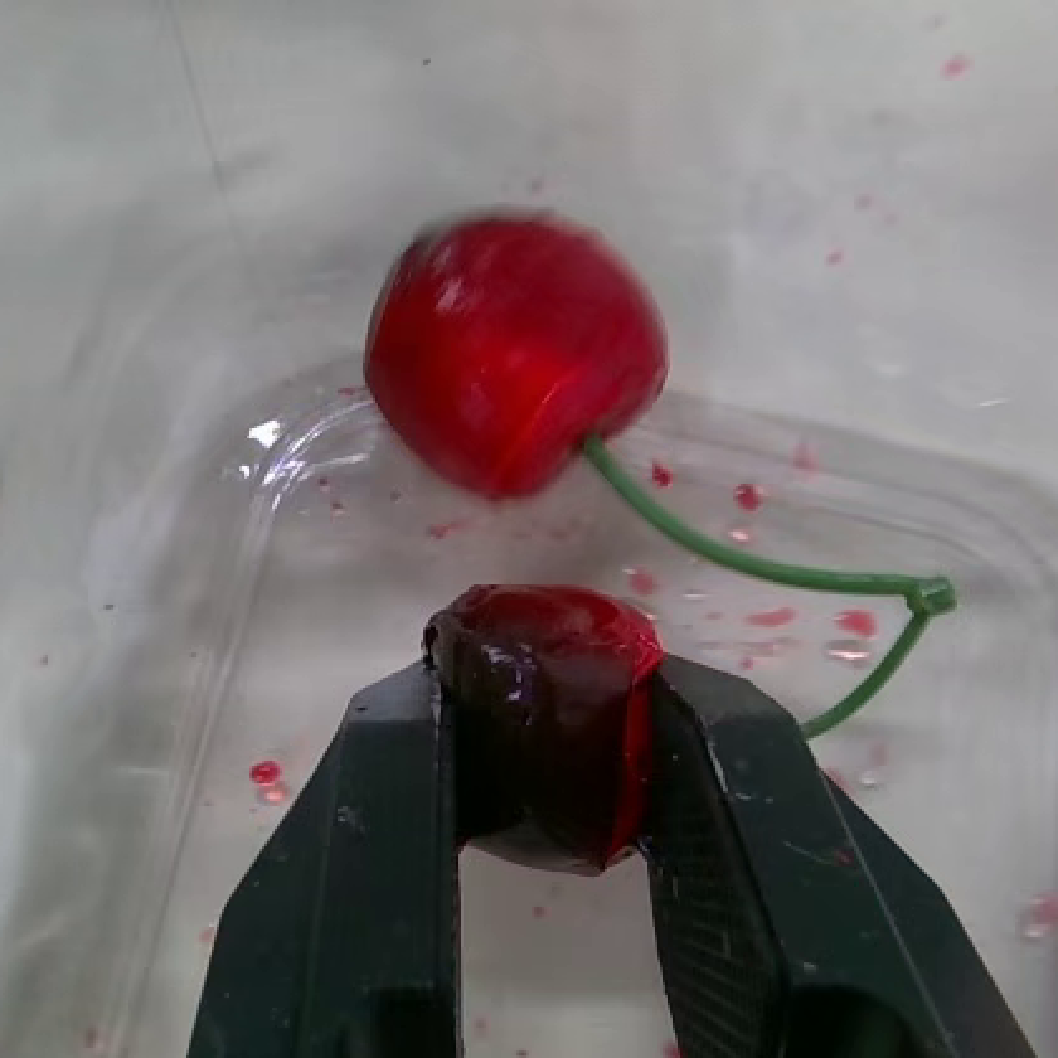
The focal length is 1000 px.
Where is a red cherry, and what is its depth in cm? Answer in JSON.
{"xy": [515, 341], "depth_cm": 10.8}
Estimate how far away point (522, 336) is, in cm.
10.8
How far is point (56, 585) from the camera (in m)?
0.127
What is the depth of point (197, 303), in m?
0.134
